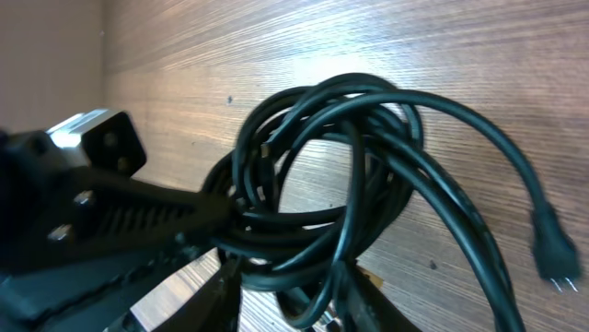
> Camera-wise, the point at (x=415, y=252) or the point at (x=558, y=176), which is closer?
It looks like the point at (x=558, y=176) is nearer.
> Camera-wise, the point at (x=244, y=160) or the point at (x=563, y=41), which is closer?
It looks like the point at (x=244, y=160) is nearer.
> Camera-wise, the point at (x=154, y=169) or the point at (x=88, y=145), which is closer?
It looks like the point at (x=88, y=145) is nearer.
> Tell me if the point at (x=145, y=29) is nearer to the camera than 70 centimeters. Answer yes or no.
yes
> What is the Euclidean distance between the point at (x=558, y=176) and the point at (x=88, y=145)?
Somewhere around 27 centimeters.
> distance from the point at (x=244, y=160) to the point at (x=154, y=169)?
Straight line: 45 centimeters.
